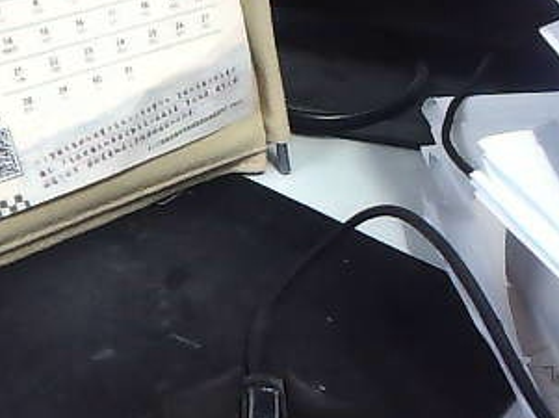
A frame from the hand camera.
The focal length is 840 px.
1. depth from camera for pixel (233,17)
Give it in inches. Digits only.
13.5
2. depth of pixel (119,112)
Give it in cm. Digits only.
31.6
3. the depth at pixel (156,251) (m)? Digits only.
0.323
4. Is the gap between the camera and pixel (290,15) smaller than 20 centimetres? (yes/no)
no
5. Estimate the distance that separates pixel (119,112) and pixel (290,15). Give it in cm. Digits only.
15.3
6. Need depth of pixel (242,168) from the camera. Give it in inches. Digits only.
14.5
